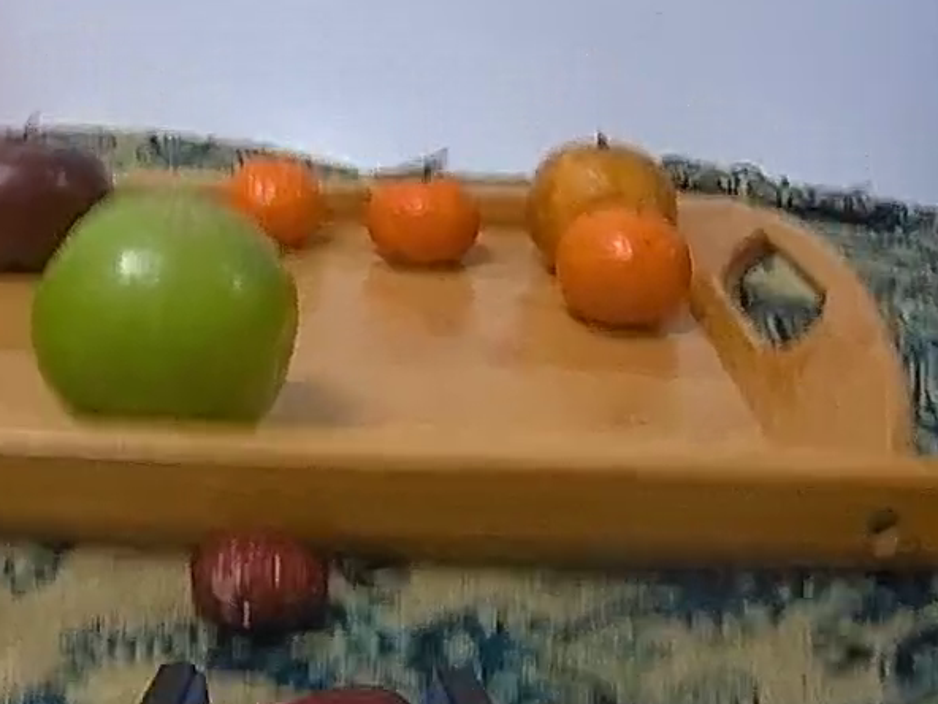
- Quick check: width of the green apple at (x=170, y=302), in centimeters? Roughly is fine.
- 6 centimeters.
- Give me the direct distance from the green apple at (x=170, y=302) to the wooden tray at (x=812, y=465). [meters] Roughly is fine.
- 0.14 meters.
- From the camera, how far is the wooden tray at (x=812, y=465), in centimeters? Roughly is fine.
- 23 centimeters.
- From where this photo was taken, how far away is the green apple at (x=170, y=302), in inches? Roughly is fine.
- 10 inches.
